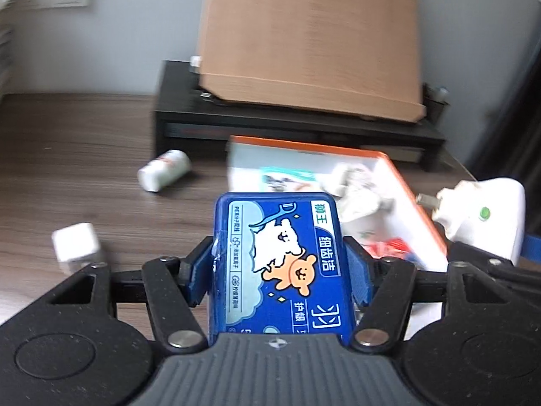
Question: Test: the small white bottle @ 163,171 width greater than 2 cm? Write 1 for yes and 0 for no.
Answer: 1

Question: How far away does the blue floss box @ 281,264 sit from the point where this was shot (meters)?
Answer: I'd say 0.123 m.

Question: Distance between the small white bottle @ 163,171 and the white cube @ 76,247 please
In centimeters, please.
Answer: My estimate is 14.1 cm.

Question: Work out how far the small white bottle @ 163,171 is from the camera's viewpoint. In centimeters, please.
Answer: Looks like 35.2 cm.

